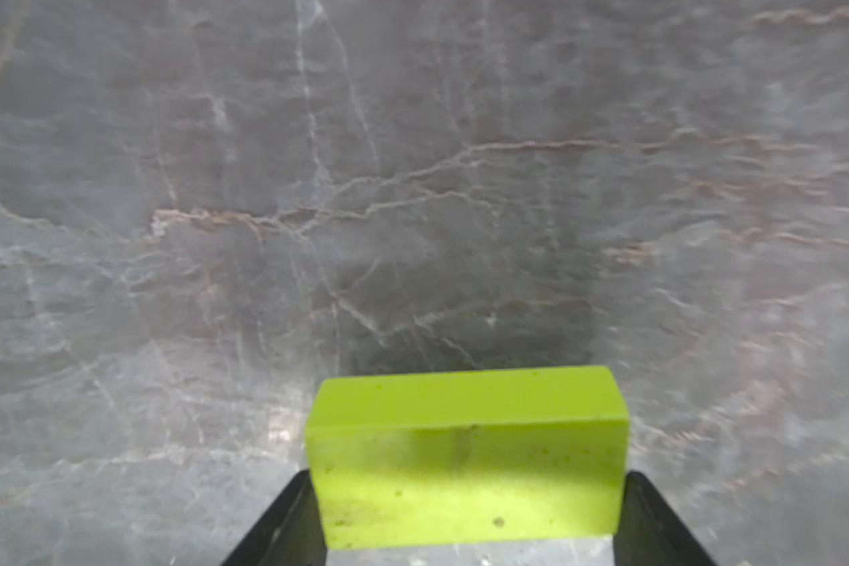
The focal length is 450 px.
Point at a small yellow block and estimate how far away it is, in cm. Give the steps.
Position in the image: (472, 456)
Edges: (310, 465), (626, 449)
Size in the image = √((626 − 310)² + (465 − 449)²) = 316 px
Actual size ≈ 6.2 cm
Depth = focal length × actual size ÷ size in the image = 450 × 6.2 ÷ 316 = 8.8 cm
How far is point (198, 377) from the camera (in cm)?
10.5
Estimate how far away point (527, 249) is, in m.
0.100
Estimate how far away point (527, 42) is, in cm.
8.8
